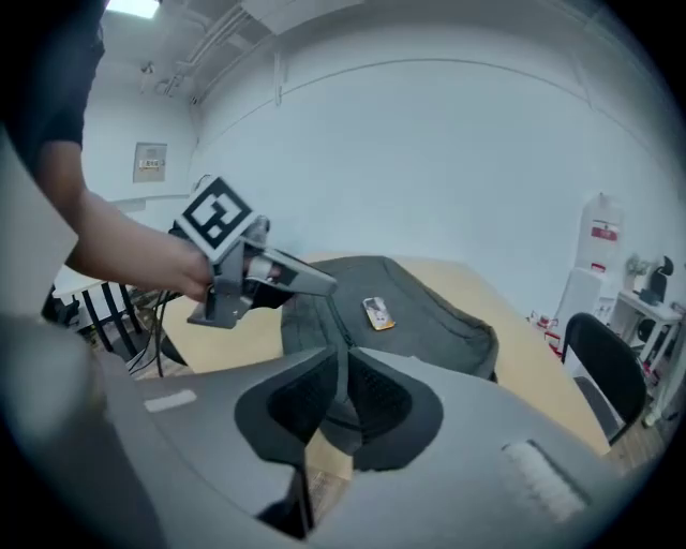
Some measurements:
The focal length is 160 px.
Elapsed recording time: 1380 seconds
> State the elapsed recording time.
1380 seconds
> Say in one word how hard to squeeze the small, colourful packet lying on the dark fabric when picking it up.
Gently
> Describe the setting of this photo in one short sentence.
It is an indoor room with pale walls and a light wooden table.
> What's the depth of the backpack at pixel column 429, row 311 in this frame? Use inches.
11.7
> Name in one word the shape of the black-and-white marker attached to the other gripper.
Square
